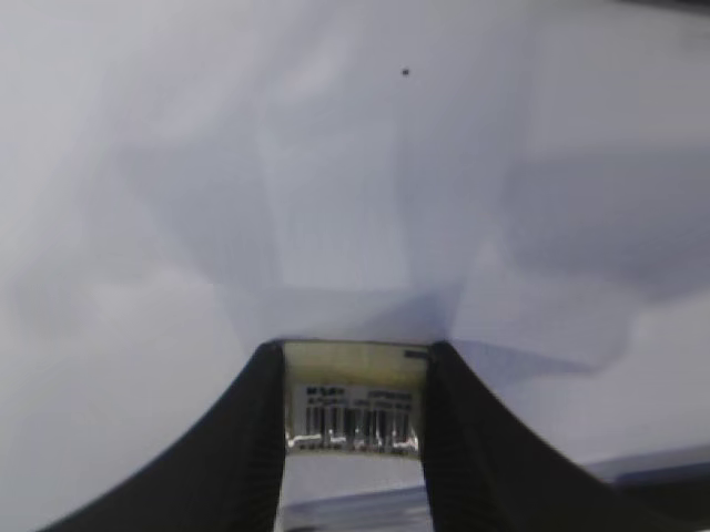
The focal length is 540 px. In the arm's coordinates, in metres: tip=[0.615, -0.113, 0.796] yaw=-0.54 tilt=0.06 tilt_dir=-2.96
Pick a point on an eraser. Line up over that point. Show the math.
Eraser: at (353, 417)
Where the gripper would land: (351, 358)
Offset right in the picture ≈ 0.001 m
Offset up in the picture ≈ -0.005 m
Picture right, in the arm's axes = (cos(yaw), sin(yaw)) = (cos(-0.54), sin(-0.54)) = (0.858, -0.514)
Picture up, in the arm's axes = (-sin(yaw), cos(yaw)) = (0.514, 0.858)
Move = offset right * picture right + offset up * picture up = 0.001 * (0.858, -0.514) + (-0.005) * (0.514, 0.858) = (-0.002, -0.005) m
Target = tip + move = (0.615, -0.113) + (-0.002, -0.005) = (0.613, -0.118) m
Length of the move = sqrt((-0.002)^2 + (-0.005)^2) = 0.005 m
Lined up before the move (within 0.02 m)? 0.005 < 0.02, so yes
